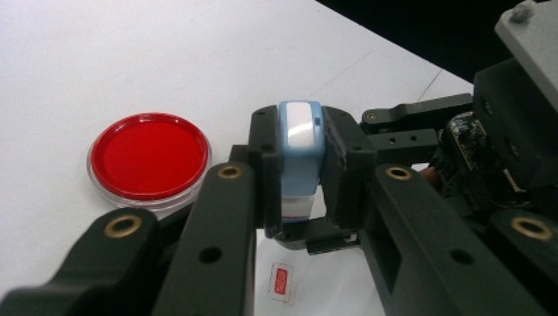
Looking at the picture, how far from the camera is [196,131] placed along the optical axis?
0.215m

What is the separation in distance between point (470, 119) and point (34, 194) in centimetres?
24.4

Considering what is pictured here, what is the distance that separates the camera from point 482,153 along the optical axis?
120 millimetres

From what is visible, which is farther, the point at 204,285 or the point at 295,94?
the point at 295,94

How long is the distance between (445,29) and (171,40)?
51.7 cm

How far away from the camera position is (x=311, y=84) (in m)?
0.320

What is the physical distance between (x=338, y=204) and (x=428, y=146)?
0.074m

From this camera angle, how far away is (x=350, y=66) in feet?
1.205

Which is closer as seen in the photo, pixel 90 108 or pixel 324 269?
pixel 324 269

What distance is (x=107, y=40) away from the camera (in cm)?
28.6

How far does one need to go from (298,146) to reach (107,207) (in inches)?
5.66

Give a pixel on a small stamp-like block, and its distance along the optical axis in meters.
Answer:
(299, 152), 0.099 meters

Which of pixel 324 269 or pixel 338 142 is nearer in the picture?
pixel 338 142

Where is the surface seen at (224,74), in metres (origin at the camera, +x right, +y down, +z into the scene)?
(-0.055, -0.086, 0.295)

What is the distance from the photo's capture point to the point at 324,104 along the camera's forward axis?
0.302 m

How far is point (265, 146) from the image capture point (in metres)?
0.088

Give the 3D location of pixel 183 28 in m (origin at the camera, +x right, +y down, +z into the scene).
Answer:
(-0.111, -0.152, 0.334)

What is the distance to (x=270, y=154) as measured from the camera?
0.083 metres
